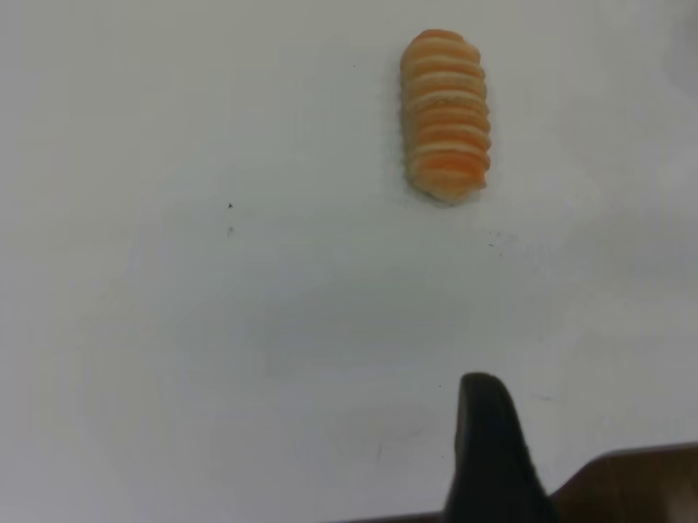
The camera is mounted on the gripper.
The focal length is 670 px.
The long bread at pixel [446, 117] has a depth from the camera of four hundred seventy-four millimetres.
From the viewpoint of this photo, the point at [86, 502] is four hundred two millimetres away.
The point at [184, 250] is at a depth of four hundred seventy-eight millimetres.
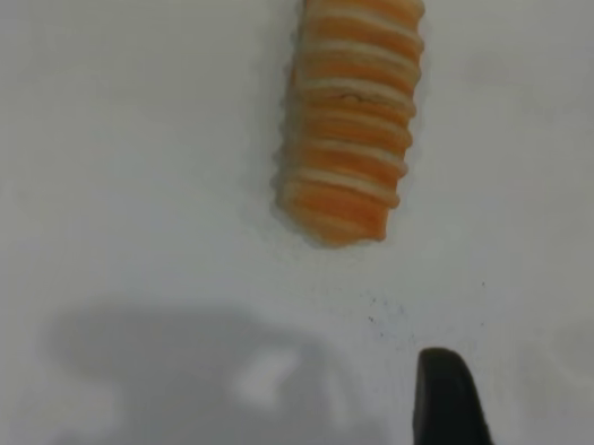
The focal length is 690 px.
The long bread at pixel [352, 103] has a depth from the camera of three hundred twenty-four millimetres.
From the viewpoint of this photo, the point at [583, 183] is three hundred eighty-one millimetres away.
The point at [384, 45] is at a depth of three hundred thirty-four millimetres.
